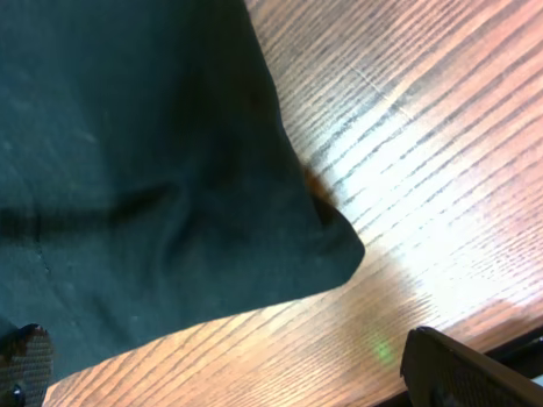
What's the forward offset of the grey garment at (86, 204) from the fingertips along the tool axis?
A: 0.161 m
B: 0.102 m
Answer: B
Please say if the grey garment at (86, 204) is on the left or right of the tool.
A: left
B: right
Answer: A
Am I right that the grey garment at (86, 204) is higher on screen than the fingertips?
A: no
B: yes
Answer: B
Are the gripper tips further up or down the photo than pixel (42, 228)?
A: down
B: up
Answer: A
